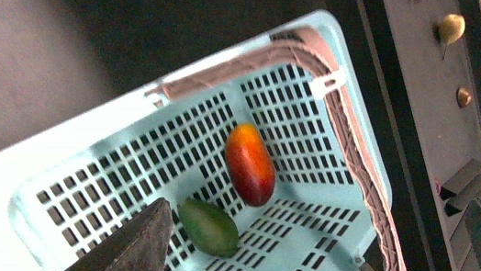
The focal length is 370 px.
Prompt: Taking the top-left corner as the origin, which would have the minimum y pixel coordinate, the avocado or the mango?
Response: the mango

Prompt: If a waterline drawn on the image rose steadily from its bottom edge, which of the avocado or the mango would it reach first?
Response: the avocado

